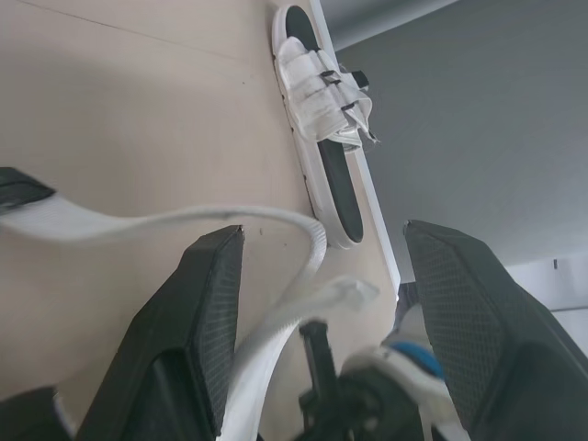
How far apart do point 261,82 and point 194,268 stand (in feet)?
1.016

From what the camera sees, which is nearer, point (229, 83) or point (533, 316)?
point (533, 316)

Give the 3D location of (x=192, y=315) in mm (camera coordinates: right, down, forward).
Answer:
(-18, 17, 62)

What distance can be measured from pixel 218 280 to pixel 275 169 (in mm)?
257

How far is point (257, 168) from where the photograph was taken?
0.291m

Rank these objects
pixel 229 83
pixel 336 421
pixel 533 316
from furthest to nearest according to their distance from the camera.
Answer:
1. pixel 229 83
2. pixel 336 421
3. pixel 533 316

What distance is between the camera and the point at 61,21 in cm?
16.2

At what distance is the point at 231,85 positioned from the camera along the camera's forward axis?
0.290m

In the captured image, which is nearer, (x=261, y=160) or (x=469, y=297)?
(x=469, y=297)

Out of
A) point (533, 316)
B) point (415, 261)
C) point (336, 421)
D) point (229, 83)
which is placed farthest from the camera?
point (229, 83)

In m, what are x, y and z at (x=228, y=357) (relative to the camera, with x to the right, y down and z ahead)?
(-0.015, 0.031, 0.079)

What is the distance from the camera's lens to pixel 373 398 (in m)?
0.181

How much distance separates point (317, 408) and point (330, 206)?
21.4 cm

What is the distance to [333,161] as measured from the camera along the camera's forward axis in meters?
0.388

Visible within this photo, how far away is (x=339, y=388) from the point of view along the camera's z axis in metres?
0.191

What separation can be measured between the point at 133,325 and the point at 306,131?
1.062 ft

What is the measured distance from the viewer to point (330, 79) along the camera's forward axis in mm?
362

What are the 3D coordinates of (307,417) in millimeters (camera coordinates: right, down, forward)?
(6, 104, 186)

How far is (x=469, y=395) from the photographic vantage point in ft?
0.229

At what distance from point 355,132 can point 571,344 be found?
1.164 feet

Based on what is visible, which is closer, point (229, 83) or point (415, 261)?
point (415, 261)

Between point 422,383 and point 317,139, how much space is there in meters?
0.250

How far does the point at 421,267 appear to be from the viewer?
0.095 m
